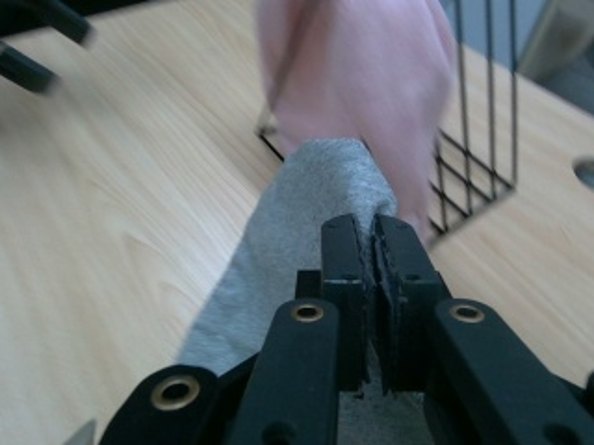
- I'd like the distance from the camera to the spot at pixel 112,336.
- 276 millimetres.
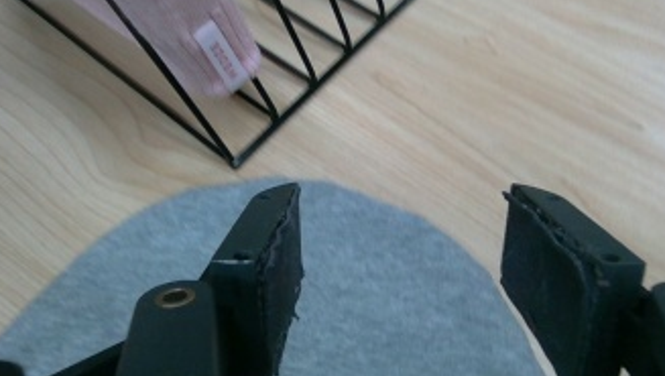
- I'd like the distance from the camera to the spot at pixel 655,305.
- 60 millimetres.
